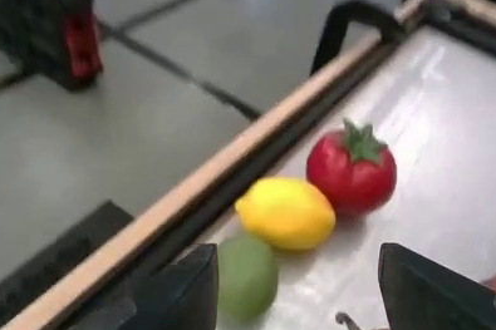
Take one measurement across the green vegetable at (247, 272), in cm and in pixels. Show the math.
Physical size ≈ 5.5 cm
Edge pixels: (247, 233), (249, 320)
Size in the image = √((249 − 247)² + (320 − 233)²) = 87 px
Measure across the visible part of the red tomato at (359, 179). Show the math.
Physical size ≈ 6.9 cm
Edge pixels: (325, 134), (380, 206)
Size in the image = √((380 − 325)² + (206 − 134)²) = 91 px
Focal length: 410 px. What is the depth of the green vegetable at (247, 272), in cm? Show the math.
Depth = focal length × physical size ÷ size in the image = 410 × 5.5 ÷ 87 = 25.9 cm
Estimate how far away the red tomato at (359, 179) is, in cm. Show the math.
Depth = focal length × physical size ÷ size in the image = 410 × 6.9 ÷ 91 = 31.1 cm
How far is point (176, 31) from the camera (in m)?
2.001
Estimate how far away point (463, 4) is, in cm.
63.1
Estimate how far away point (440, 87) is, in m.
0.491
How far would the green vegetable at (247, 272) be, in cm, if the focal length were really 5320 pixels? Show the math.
Depth = focal length × physical size ÷ size in the image = 5320 × 5.5 ÷ 87 = 336.3 cm
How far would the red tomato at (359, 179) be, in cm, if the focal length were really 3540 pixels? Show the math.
Depth = focal length × physical size ÷ size in the image = 3540 × 6.9 ÷ 91 = 268.4 cm
